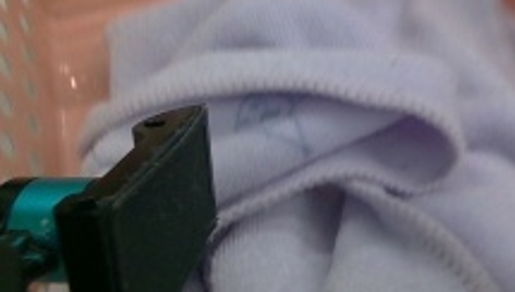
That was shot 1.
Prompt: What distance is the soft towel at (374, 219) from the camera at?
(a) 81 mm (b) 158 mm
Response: b

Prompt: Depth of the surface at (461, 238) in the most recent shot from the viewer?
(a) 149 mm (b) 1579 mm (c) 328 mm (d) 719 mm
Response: a

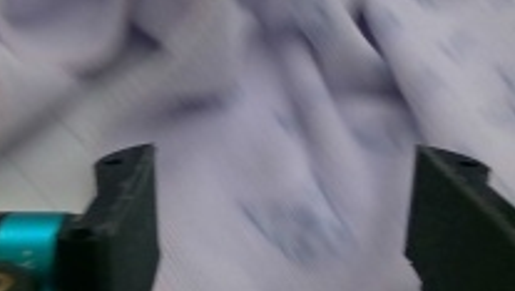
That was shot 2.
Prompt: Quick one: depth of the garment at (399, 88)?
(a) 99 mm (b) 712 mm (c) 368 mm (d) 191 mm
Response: d

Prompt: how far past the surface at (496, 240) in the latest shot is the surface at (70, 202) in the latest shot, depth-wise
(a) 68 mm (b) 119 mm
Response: a

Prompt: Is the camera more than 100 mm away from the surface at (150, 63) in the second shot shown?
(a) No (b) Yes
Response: b

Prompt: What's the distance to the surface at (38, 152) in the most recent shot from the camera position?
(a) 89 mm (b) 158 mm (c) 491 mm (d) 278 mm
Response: b

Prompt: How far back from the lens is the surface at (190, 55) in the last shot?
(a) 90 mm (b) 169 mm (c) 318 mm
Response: b

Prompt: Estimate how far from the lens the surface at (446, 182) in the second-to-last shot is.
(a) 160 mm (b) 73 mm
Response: a

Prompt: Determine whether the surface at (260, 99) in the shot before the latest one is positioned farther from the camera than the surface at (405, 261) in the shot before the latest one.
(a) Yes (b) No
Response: a

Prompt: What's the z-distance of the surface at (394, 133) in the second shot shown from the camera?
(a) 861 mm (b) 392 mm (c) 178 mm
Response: c

